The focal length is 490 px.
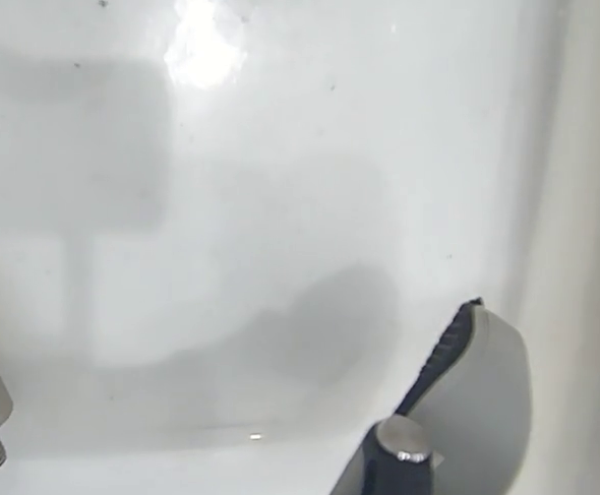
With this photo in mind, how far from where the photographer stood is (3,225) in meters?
0.110

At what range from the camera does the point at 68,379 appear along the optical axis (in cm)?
12.7

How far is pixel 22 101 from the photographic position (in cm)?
10.4

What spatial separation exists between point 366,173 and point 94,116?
0.226ft

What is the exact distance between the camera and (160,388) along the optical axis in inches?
5.36

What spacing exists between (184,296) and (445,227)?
0.236 feet

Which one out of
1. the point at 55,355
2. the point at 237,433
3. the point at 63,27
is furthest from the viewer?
the point at 237,433

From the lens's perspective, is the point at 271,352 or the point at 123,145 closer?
the point at 123,145

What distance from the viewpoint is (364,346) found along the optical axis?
15.0cm

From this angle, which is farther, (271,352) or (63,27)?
(271,352)

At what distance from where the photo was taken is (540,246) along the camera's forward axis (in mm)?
153

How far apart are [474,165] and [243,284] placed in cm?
6.6

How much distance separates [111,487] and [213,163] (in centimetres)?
10.8

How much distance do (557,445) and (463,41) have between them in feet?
0.412

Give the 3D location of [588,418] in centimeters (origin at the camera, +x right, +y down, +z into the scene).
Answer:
(8.3, 5.1, 16.3)

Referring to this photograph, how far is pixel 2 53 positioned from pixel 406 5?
0.093 metres

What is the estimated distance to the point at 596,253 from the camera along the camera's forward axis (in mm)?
150

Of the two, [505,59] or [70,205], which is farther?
[505,59]

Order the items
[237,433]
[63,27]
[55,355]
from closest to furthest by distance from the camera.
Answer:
[63,27] → [55,355] → [237,433]

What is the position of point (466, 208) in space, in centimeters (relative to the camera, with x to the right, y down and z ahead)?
(4.1, -1.0, 14.4)

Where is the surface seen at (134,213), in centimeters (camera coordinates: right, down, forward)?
(-4.2, -0.9, 11.9)

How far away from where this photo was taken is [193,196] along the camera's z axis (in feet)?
0.402

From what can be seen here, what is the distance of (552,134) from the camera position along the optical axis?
0.144m
